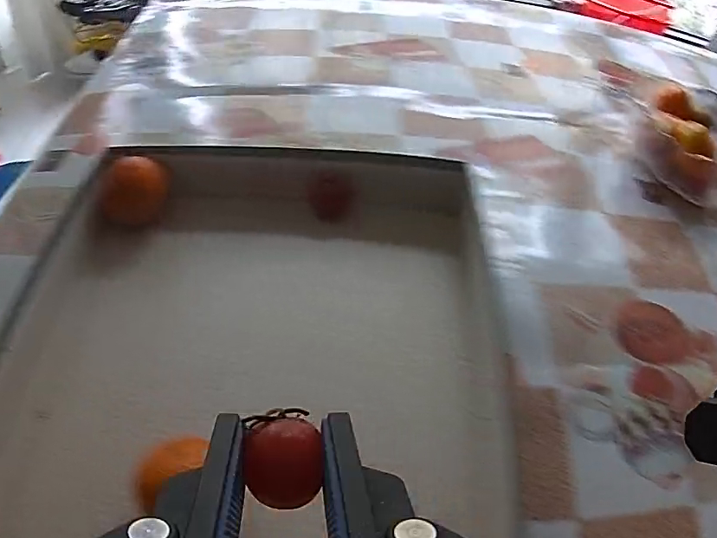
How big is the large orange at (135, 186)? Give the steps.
Physical span ≈ 3.9 cm
Endpoints: (127, 225), (142, 156)
Span in the image = √((142 − 127)² + (225 − 156)²) = 71 px
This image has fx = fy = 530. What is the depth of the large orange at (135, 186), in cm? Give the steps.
Depth = focal length × physical span ÷ span in the image = 530 × 3.9 ÷ 71 = 29.1 cm
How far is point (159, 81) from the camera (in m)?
0.415
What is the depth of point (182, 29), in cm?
48.5
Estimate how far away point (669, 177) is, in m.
0.296
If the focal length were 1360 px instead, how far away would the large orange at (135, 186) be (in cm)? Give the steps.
Depth = focal length × physical span ÷ span in the image = 1360 × 3.9 ÷ 71 = 74.7 cm
